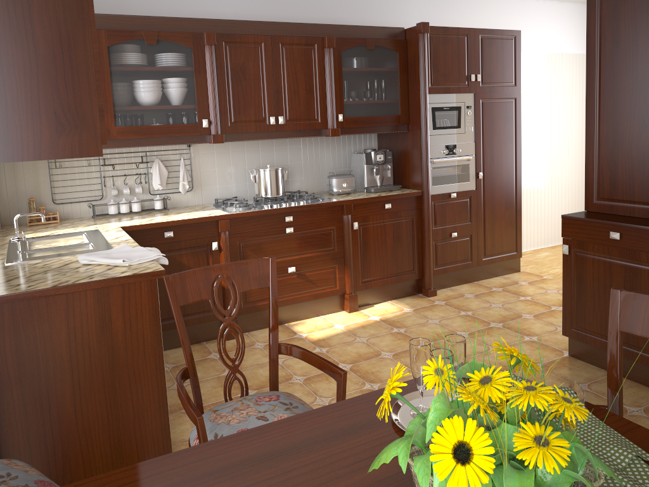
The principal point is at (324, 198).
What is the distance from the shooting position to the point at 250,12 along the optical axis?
410 centimetres

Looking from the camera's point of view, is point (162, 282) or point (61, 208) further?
point (61, 208)

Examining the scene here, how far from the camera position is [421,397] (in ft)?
3.57

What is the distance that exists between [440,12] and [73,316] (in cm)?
401

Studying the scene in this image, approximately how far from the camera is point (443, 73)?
4.24 metres

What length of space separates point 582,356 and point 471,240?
160 centimetres

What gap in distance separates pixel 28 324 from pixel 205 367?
1.39 m

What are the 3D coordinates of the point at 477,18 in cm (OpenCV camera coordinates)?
(139, -164, 509)

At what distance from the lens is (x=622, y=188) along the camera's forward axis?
284 centimetres

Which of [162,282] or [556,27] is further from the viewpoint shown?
[556,27]

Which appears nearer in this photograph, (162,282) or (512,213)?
(162,282)

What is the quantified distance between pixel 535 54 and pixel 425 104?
2019 mm

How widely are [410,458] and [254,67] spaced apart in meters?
3.17

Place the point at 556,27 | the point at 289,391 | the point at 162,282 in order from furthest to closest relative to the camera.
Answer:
the point at 556,27 → the point at 162,282 → the point at 289,391

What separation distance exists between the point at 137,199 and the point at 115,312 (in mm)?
1885

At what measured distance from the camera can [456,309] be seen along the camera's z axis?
13.0 feet

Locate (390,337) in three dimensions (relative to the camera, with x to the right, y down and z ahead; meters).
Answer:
(0.41, 0.87, 3.51)

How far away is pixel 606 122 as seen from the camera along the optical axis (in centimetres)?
288

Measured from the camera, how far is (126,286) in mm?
2085

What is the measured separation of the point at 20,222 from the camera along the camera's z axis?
3.53 meters

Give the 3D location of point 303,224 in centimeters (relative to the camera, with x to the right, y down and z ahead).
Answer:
(-14, 17, 380)

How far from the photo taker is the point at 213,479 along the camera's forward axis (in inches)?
36.3

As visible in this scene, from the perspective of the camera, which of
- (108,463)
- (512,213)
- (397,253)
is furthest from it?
(512,213)
